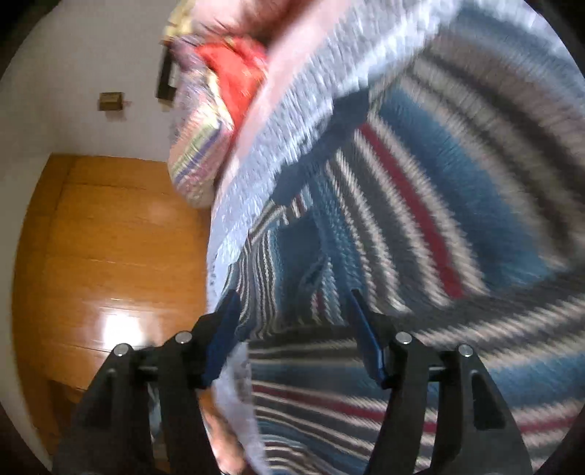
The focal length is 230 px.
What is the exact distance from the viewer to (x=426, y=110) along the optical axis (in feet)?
0.394

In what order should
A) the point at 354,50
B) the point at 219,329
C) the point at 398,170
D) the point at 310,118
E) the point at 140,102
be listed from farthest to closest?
the point at 140,102
the point at 310,118
the point at 354,50
the point at 398,170
the point at 219,329

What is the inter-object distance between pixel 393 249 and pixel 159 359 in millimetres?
153

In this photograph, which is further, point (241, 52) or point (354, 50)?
point (241, 52)

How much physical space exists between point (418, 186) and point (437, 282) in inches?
2.55

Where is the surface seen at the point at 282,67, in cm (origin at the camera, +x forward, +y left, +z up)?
(43.8, 2.9, 41.9)

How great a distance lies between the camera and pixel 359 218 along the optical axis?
185 millimetres

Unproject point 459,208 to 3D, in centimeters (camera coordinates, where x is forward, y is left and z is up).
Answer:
(10.7, -9.7, 1.8)

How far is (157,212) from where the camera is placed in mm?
1836

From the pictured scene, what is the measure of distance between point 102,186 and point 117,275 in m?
0.948

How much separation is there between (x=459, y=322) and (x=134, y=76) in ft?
6.803

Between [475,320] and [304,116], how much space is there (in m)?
0.331

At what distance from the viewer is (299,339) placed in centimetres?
23.8

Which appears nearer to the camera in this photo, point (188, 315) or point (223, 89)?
point (223, 89)

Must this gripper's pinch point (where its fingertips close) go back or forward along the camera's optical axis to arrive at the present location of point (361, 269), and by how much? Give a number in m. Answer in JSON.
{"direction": "forward", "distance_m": 0.048}

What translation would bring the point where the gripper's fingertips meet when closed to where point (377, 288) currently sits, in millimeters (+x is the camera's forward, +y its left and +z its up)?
(32, -61, 0)

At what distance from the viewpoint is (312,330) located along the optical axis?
22.0cm

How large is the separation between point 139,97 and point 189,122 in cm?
146.6

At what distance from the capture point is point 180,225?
1.901 metres

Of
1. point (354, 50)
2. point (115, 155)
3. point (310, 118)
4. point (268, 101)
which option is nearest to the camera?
point (354, 50)

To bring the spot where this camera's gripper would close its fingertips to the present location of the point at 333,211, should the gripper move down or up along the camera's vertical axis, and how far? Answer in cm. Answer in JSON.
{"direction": "up", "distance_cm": 6.3}

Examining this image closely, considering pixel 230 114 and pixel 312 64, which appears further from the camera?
pixel 230 114

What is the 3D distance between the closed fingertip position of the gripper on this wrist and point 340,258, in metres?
0.083

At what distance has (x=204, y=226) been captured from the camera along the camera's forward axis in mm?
2010

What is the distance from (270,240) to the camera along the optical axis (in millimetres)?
312

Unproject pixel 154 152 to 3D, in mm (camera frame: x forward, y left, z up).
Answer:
(1916, 1458, 901)

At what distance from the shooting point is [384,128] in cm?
16.2
